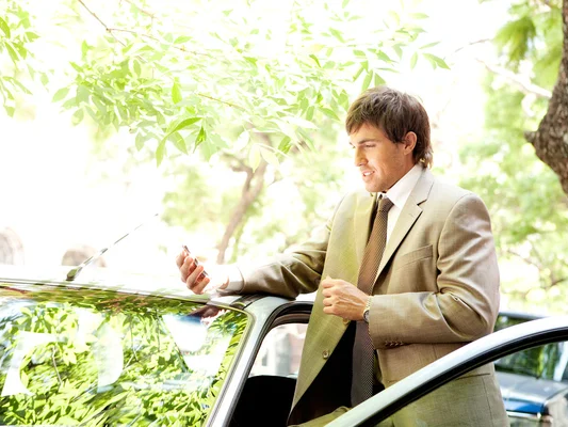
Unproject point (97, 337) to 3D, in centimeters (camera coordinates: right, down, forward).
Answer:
(-58, 39, 256)

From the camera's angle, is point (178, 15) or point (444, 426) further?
point (178, 15)

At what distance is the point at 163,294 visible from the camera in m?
2.79

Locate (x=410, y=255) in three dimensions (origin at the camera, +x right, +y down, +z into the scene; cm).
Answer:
(42, 14, 270)

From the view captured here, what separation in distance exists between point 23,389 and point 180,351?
1.56ft

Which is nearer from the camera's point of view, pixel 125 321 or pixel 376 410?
pixel 376 410

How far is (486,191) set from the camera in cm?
1480

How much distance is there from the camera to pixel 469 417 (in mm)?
1913

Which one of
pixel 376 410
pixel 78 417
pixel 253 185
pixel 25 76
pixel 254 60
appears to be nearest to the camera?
pixel 376 410

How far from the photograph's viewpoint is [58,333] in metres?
2.57

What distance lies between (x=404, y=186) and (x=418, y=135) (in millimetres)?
193

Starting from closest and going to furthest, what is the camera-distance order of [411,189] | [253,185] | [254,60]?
[411,189], [254,60], [253,185]

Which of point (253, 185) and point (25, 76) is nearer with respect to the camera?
point (25, 76)

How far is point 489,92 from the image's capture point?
1386 cm

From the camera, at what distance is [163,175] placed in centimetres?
1570

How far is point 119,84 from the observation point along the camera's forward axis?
386 centimetres

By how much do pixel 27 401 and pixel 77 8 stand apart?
246 centimetres

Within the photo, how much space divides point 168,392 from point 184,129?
153 centimetres

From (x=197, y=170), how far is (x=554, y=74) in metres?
10.9

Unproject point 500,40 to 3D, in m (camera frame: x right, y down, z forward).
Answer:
(1.58, -1.27, 6.00)

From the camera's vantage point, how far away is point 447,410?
1866mm

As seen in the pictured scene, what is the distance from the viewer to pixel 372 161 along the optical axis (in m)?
2.88

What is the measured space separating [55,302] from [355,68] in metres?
1.97
